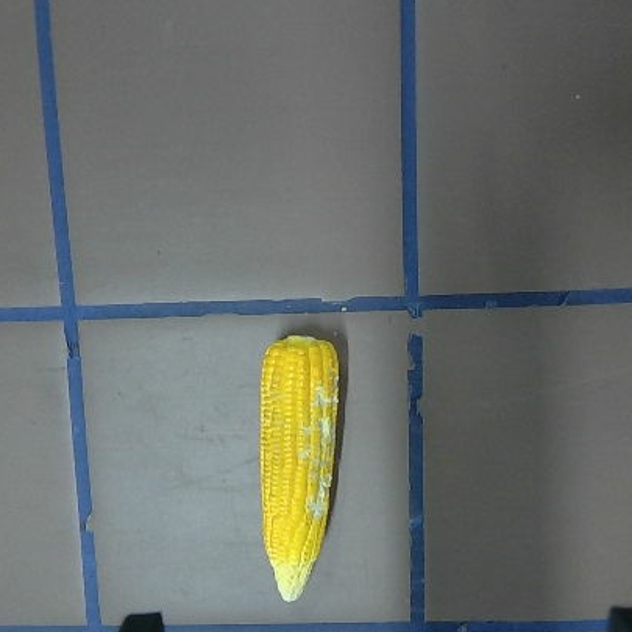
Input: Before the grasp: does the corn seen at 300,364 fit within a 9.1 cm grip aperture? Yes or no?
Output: Yes
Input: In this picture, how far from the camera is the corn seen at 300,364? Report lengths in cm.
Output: 46.0 cm
